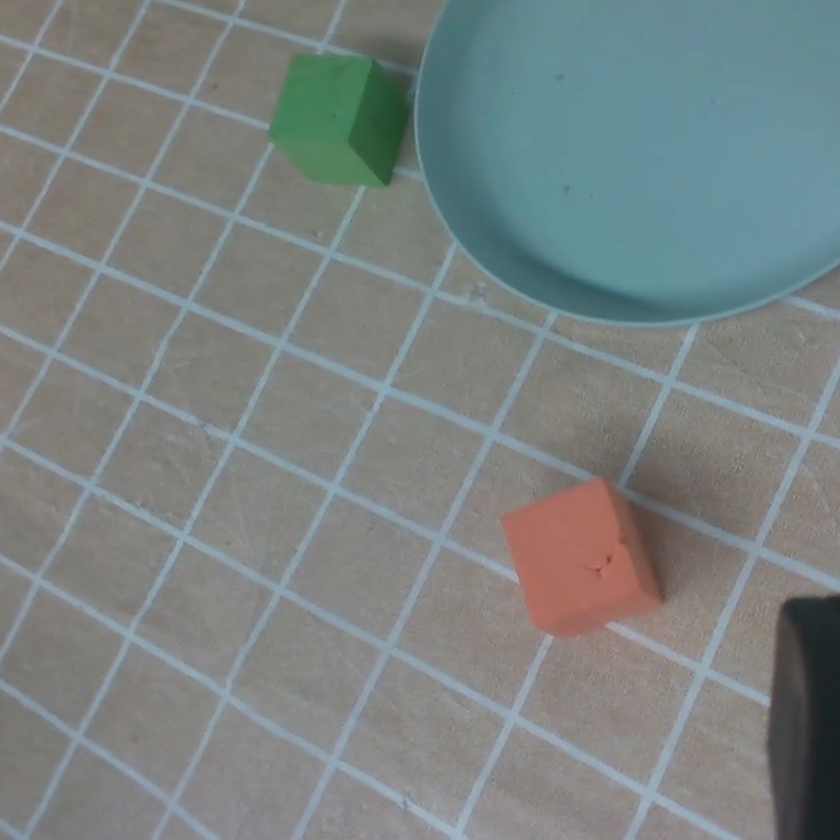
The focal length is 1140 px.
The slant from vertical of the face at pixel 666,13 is 89 deg.
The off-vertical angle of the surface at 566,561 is 89 deg.
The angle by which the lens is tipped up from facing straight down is 28 deg.
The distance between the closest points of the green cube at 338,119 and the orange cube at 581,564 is 14.8 centimetres.
